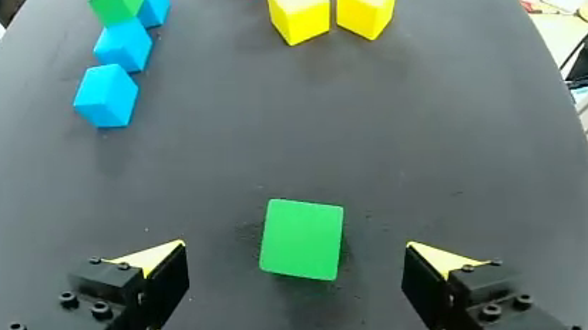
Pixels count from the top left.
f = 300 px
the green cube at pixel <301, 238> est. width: 1.2 inches
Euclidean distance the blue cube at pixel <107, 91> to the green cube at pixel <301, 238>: 5.6 inches
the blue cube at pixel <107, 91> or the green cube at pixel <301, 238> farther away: the blue cube
